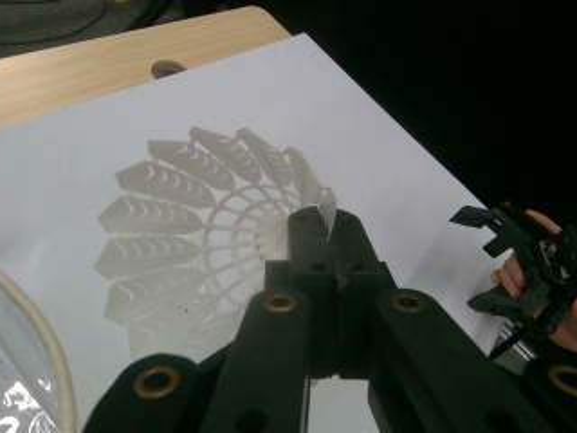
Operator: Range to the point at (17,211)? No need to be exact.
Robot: The distance between the lens and the point at (17,211) is 321 mm.
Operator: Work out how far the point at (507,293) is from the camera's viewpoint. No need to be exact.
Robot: From the lens, the point at (507,293) is about 423 mm away.
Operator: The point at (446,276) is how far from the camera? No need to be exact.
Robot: The point at (446,276) has a depth from the camera of 485 mm.
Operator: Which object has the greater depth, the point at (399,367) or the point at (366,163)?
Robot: Ranking the point at (399,367) and the point at (366,163) by depth, the farther comes out as the point at (366,163).
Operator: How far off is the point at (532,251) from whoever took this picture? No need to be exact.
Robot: The depth at the point at (532,251) is 399 mm.
